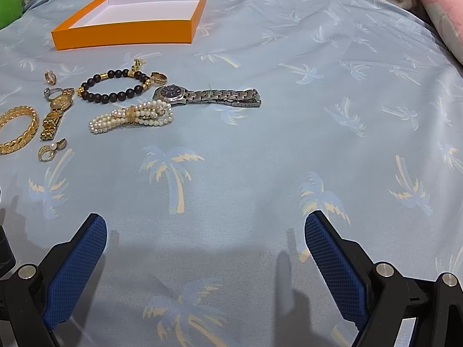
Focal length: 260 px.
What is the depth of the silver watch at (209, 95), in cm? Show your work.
True span: about 9.2 cm
Endpoints: (153, 94), (260, 97)
Span in the image = sqrt((260 - 153)^2 + (97 - 94)^2) = 107 px
Depth = focal length * true span / span in the image = 260 * 9.2 / 107 = 22.4 cm
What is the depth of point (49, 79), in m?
0.254
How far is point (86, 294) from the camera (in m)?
0.111
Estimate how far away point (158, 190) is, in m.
0.160
